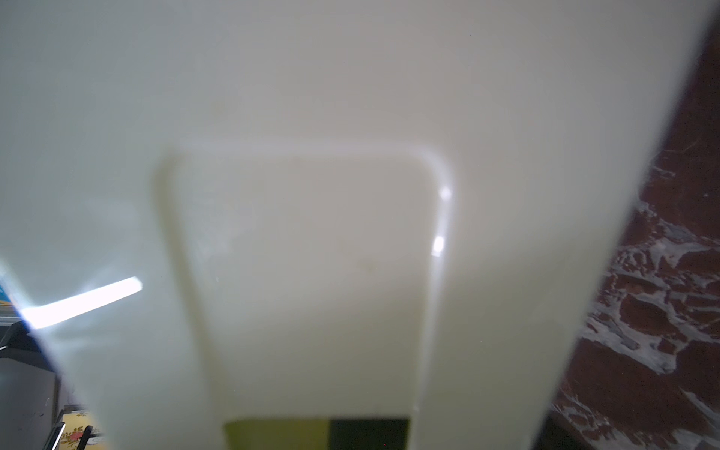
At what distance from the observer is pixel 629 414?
0.173 meters

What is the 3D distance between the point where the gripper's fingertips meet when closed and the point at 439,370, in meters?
0.045

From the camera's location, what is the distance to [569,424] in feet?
0.643

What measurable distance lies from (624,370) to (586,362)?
20 mm

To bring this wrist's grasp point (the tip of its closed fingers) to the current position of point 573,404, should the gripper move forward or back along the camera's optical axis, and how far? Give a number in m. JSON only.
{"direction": "forward", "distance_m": 0.101}

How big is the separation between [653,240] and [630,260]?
0.018 metres

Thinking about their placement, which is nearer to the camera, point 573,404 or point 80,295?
point 80,295

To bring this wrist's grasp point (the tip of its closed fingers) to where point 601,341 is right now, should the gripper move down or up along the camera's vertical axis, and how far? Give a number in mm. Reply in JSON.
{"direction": "down", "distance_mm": 34}

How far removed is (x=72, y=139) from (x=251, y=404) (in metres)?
0.057

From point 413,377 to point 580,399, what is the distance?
0.229m

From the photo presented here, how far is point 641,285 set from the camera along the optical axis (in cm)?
18.1

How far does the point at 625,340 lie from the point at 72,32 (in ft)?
0.972

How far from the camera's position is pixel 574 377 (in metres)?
0.199

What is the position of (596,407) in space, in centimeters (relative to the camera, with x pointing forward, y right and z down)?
(18.6, 17.9, 12.8)

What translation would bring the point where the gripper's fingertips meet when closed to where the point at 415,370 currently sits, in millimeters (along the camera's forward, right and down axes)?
(-37, 14, -18)

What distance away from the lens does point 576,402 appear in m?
0.196

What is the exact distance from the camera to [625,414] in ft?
0.571

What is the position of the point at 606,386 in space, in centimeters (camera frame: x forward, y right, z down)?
(18.4, 18.4, 11.3)

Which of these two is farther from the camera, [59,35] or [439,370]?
[439,370]

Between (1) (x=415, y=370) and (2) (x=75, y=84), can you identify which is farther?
(1) (x=415, y=370)

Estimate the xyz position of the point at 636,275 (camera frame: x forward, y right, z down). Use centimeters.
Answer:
(18.3, 20.6, 3.7)

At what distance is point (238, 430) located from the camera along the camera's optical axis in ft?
0.192

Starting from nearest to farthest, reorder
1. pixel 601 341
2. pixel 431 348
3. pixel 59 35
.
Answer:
1. pixel 59 35
2. pixel 431 348
3. pixel 601 341

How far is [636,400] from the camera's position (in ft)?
0.561

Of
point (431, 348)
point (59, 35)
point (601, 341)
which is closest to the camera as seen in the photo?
point (59, 35)

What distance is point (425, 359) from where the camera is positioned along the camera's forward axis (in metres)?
0.058
